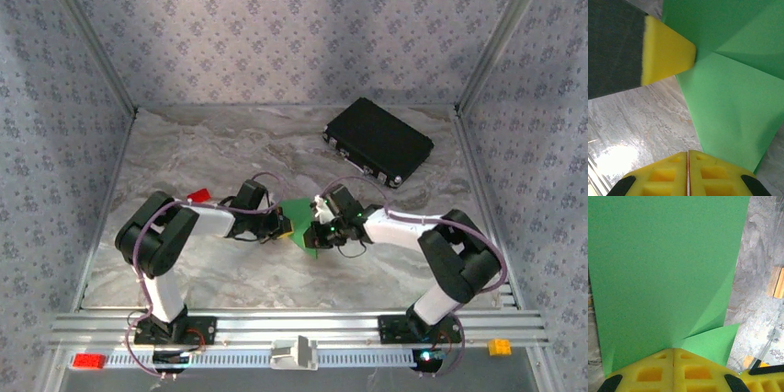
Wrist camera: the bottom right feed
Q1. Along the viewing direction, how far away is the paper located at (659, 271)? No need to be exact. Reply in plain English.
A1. The paper located at (659, 271) sits about 7cm away.

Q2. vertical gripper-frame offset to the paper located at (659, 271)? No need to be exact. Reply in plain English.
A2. Nudge it 5cm up.

